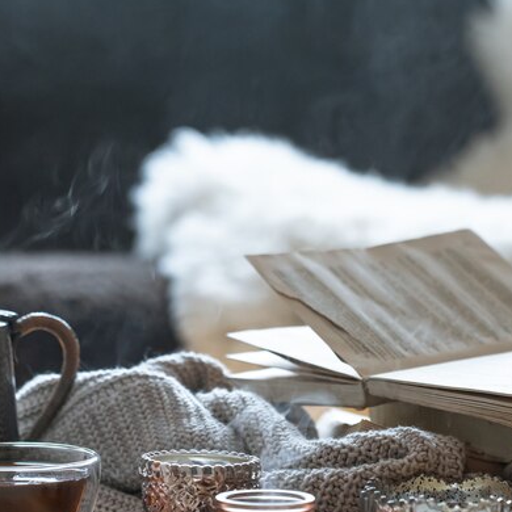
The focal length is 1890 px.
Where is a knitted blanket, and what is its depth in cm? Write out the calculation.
Location: (223, 424)
Edges: (19, 412), (460, 475)
Size in pixels = sqrt((460 - 19)^2 + (475 - 412)^2) = 445 px
True size ≈ 30.2 cm
Distance from the camera = focal length * true size / size in pixels = 1890 * 30.2 / 445 = 128.3 cm
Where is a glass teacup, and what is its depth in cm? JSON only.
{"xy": [4, 506], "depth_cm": 114.1}
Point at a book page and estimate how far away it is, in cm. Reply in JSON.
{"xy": [416, 301], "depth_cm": 137.7}
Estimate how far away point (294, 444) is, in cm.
123.8
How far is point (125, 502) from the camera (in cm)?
127.8
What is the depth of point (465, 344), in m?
1.340
